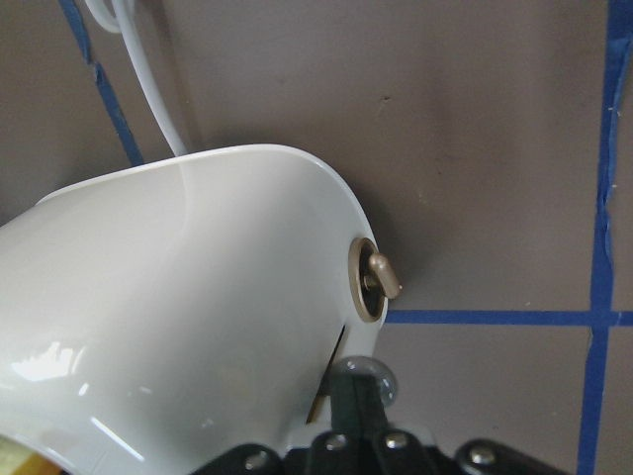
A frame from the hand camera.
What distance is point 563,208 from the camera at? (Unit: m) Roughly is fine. About 0.21 m.
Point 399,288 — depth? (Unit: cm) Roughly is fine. Depth: 21 cm.
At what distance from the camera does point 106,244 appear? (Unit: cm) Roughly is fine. It's 17 cm away.
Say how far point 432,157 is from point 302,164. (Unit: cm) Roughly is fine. approx 6 cm
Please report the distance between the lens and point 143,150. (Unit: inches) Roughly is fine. Roughly 10 in from the viewpoint.
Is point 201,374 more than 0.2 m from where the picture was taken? No
